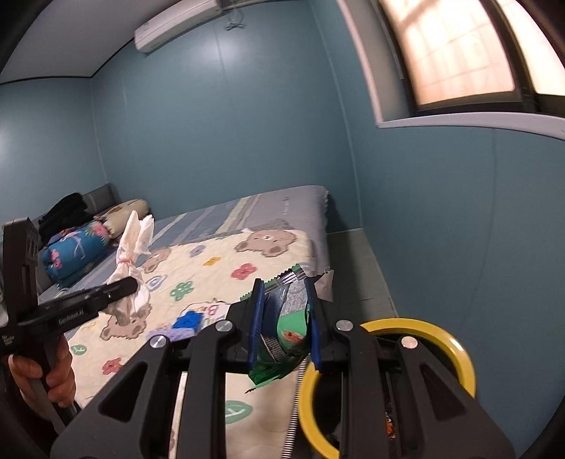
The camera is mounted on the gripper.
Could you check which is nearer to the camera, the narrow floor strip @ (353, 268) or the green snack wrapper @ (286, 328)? The green snack wrapper
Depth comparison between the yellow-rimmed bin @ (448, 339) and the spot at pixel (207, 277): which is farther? The spot at pixel (207, 277)
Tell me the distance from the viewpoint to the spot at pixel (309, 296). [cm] Around 10 cm
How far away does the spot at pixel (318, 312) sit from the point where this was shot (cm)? Around 9 cm
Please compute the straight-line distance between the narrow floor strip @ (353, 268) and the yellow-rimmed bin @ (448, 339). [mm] Around 1148 mm
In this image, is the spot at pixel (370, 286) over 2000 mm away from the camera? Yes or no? No
